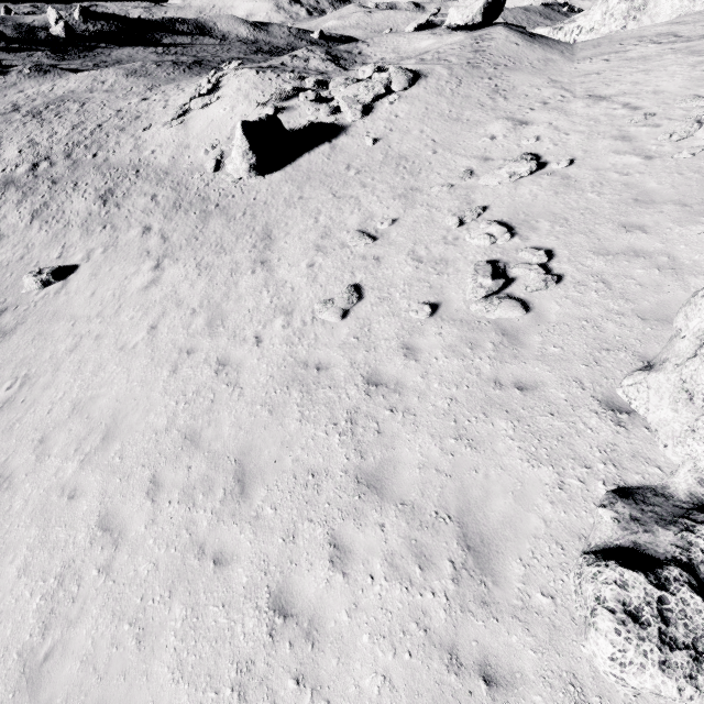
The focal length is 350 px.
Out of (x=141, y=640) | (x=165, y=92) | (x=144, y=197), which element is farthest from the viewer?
(x=165, y=92)

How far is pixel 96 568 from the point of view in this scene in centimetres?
636

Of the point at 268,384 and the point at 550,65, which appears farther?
the point at 550,65

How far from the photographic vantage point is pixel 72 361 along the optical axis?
1105 centimetres

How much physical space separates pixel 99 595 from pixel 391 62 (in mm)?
32517

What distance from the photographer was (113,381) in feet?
32.5

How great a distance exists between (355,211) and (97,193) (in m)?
15.8

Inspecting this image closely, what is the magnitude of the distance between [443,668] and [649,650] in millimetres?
2160

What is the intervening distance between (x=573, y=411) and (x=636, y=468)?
3.63 feet

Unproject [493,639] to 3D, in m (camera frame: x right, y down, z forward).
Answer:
(1.72, 3.50, 4.28)

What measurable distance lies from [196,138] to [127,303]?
13593 mm

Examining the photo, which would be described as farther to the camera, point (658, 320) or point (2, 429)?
point (2, 429)

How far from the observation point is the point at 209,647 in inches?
200

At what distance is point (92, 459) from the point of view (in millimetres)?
8156

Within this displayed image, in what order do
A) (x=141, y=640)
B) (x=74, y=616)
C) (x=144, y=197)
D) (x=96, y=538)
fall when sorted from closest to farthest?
(x=141, y=640)
(x=74, y=616)
(x=96, y=538)
(x=144, y=197)

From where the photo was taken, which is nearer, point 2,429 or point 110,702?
point 110,702

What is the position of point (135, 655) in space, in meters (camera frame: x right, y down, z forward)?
(-3.25, 4.55, 5.29)

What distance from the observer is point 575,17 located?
21.7 meters

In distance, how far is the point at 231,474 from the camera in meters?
6.90

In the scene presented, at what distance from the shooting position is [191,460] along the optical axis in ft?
24.2

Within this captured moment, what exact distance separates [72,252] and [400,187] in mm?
14860

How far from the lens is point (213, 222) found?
1520cm

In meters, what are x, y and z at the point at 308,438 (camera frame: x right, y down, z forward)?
(-0.86, 1.72, 7.00)
